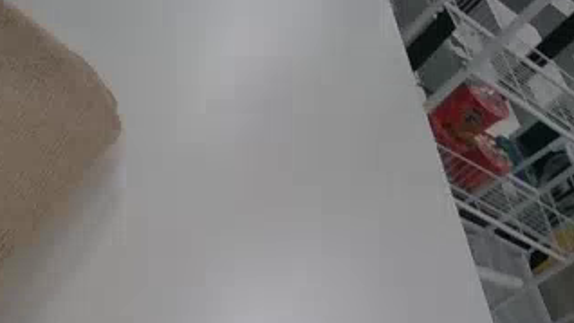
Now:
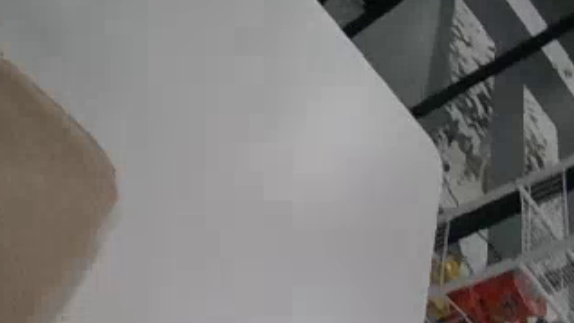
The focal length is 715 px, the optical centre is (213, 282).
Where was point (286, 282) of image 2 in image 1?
[295, 105]
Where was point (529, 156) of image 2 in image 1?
out of view
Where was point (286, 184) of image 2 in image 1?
[255, 19]
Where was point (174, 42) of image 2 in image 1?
out of view
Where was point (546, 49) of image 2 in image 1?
out of view
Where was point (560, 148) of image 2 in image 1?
out of view
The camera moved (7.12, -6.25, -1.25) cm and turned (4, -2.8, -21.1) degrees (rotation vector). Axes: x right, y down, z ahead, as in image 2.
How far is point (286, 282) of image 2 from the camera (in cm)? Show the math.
Match in image 1: (295, 105)
Lens distortion: small
Without the rotation = (295, 105) rotated by (-4, 2.8, 21.1) degrees = (378, 202)
Shift in x = 378 - 286 = 92 px
Pixels from centre = 378 - 213 = 165 px
Depth = (focal length * move right - pixels from centre * move ahead) / shift = (715 * 7.12 - 165 * (-1.25)) / 92 = (5090.8 - (-206.25)) / 92 = 5297.05 / 92 = 57.6 cm
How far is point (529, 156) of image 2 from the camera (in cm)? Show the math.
Match in image 1: out of view, so can't triangulate
Depth by eye ~ 386.4 cm
